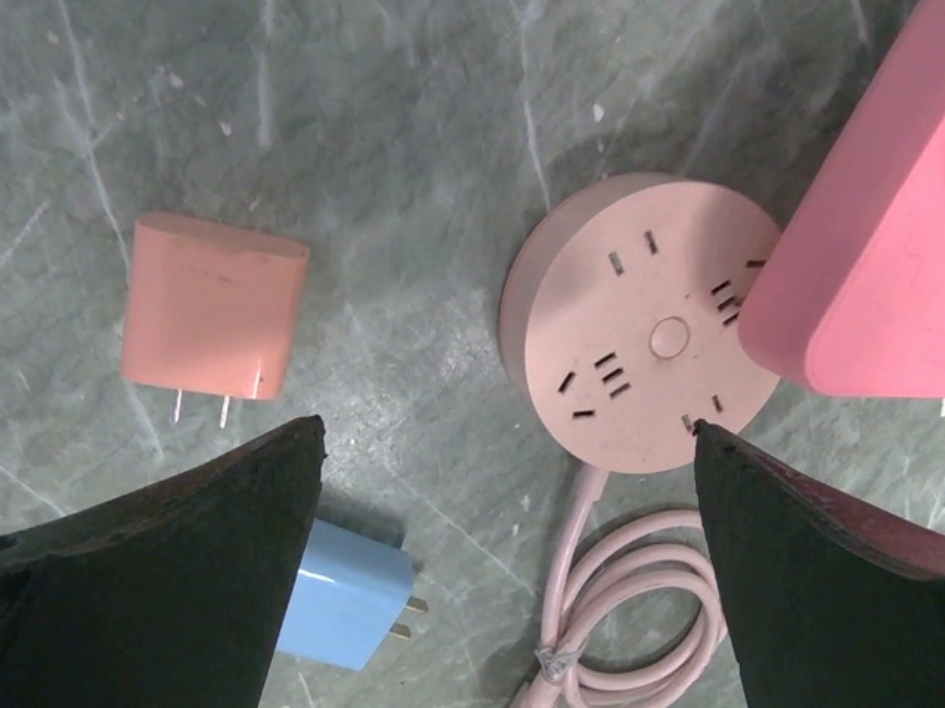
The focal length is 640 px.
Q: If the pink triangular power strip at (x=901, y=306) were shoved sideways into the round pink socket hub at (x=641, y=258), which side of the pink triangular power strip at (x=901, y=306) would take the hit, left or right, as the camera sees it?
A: Left
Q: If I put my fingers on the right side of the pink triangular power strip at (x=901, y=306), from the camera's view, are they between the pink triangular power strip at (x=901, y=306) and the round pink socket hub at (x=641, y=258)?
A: No
